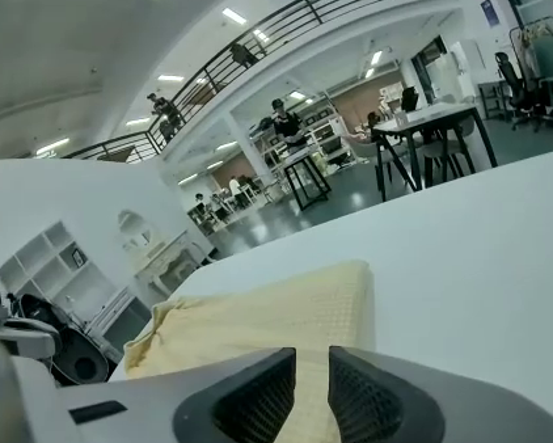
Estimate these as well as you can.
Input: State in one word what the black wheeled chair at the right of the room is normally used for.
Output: Sitting
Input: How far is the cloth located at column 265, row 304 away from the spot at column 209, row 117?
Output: 539 centimeters
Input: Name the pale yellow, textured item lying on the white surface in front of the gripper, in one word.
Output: Towel
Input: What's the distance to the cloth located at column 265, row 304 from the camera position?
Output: 26 centimeters
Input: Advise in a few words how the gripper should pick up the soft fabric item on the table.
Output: Pinch an edge and lift gently.
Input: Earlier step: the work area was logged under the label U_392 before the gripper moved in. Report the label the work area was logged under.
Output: The work area was logged under the label U_392.
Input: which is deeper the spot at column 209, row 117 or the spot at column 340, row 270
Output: the spot at column 209, row 117
